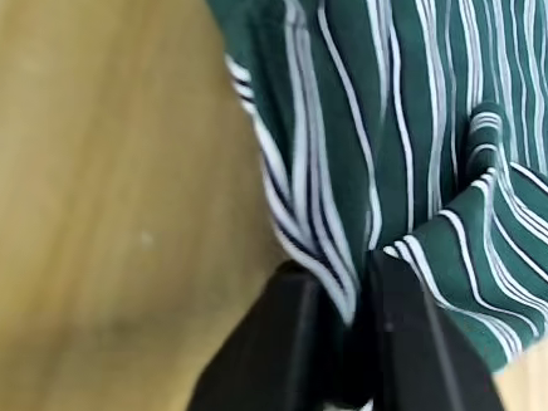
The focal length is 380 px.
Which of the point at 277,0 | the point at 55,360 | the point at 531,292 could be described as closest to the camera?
the point at 55,360

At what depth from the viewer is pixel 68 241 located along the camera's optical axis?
0.304 feet

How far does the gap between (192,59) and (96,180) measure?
0.153 ft

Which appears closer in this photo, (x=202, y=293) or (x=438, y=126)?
(x=202, y=293)

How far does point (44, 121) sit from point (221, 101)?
0.153ft

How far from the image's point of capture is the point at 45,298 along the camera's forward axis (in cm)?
8.8

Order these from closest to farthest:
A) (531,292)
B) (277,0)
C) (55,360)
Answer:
1. (55,360)
2. (277,0)
3. (531,292)

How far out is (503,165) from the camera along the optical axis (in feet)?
0.602

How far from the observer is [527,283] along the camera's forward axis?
6.35 inches

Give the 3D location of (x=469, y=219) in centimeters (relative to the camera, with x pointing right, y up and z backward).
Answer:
(7.8, -0.5, -14.7)

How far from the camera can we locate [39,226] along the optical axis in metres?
0.091

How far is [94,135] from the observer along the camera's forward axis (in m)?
0.100

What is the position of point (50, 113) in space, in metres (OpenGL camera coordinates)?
(-0.052, 0.021, -0.097)

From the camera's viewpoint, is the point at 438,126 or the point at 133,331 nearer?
the point at 133,331

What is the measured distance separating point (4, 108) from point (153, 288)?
53mm

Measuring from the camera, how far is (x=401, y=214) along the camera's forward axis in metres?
0.141

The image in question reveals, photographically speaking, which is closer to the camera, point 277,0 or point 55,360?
point 55,360

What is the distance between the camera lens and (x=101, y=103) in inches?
4.04

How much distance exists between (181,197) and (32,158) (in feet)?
0.112

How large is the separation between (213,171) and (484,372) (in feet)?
0.277

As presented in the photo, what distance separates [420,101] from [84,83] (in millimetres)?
125

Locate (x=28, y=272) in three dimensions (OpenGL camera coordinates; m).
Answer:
(-0.054, -0.015, -0.088)

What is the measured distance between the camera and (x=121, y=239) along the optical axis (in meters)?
0.098
